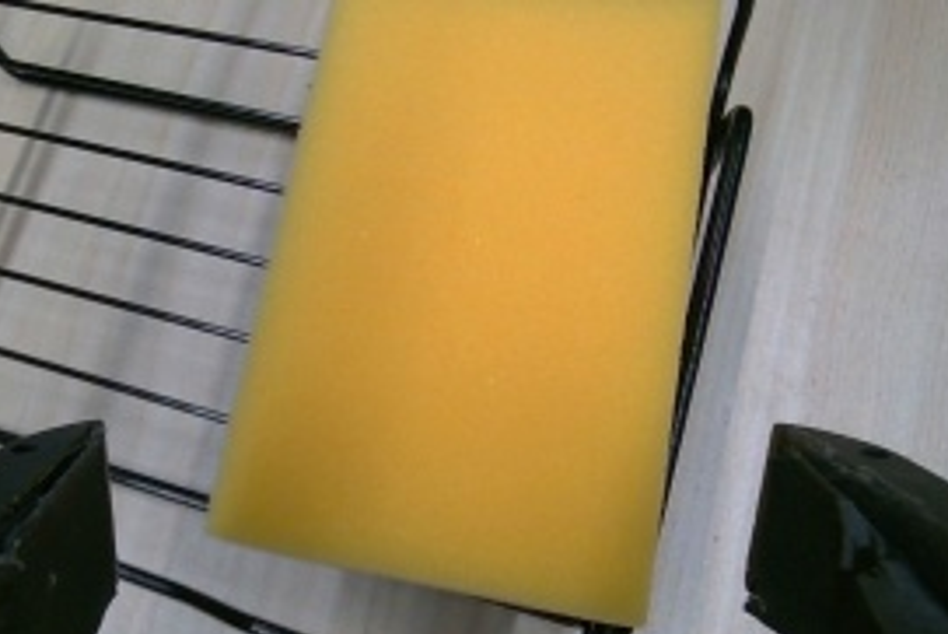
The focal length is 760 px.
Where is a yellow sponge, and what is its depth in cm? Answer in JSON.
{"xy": [480, 299], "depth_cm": 12.9}
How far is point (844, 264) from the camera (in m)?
0.185
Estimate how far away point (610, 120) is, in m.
0.133
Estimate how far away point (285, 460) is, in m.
0.127
